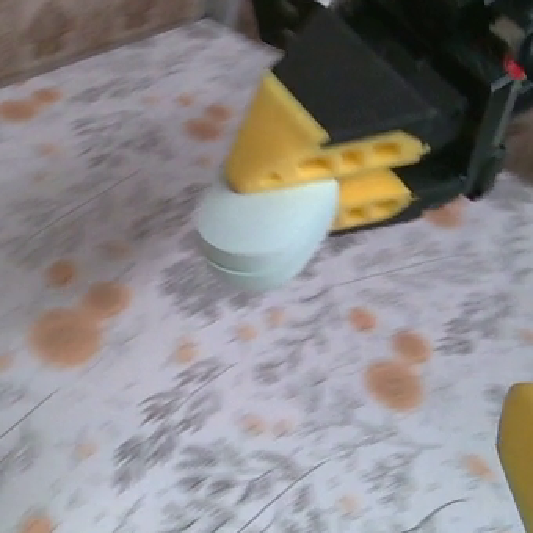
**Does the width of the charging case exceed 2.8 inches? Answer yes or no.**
no

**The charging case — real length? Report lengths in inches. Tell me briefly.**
From one end to the other, the charging case is roughly 1.7 inches.

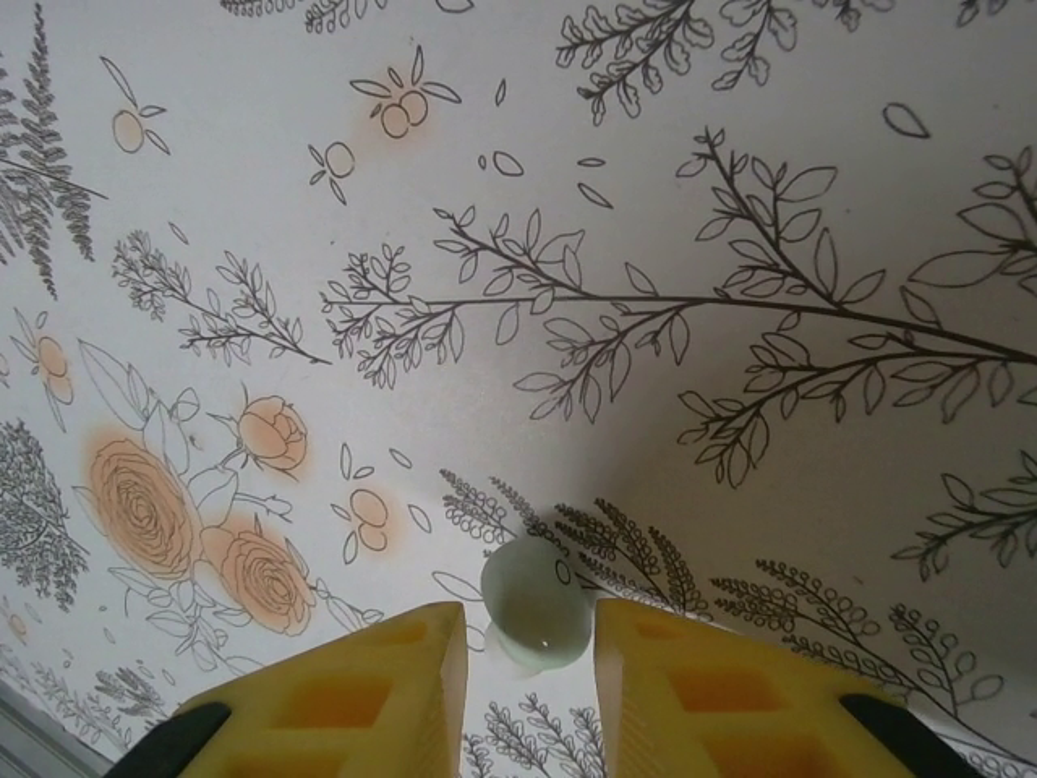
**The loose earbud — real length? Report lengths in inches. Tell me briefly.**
From one end to the other, the loose earbud is roughly 0.9 inches.

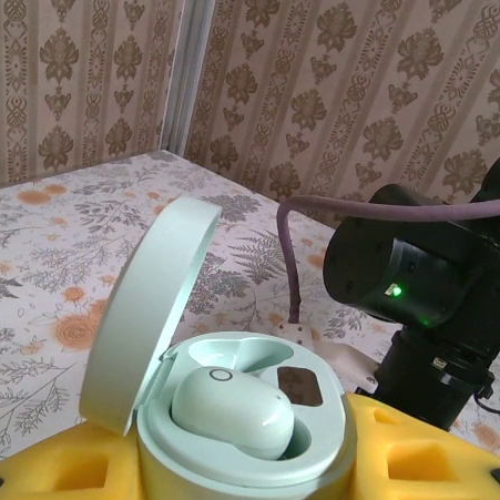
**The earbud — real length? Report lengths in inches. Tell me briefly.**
From one end to the other, the earbud is roughly 0.8 inches.

